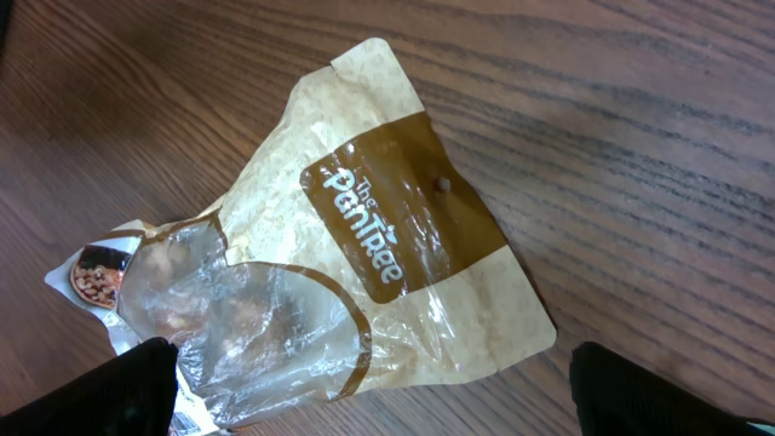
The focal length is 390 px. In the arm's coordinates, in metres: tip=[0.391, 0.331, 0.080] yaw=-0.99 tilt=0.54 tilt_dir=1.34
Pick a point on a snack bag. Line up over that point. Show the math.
Snack bag: at (337, 288)
Where the gripper would land: (450, 294)
Offset right in the image ≈ -0.048 m
Offset up in the image ≈ -0.001 m
Image right, in the arm's axes = (cos(yaw), sin(yaw)) = (cos(-0.99), sin(-0.99)) = (0.549, -0.836)
Image up, in the arm's axes = (-sin(yaw), cos(yaw)) = (0.836, 0.549)
Move = offset right × image right + offset up × image up = -0.048 × (0.549, -0.836) + (-0.001) × (0.836, 0.549) = (-0.027, 0.040) m
New position = tip + move = (0.391, 0.331) + (-0.027, 0.040) = (0.364, 0.371) m
Distance to move = √((-0.027)² + 0.040²) = 0.048 m
Lined up to begin with (within 0.02 m)? 0.048 ≥ 0.02, so no
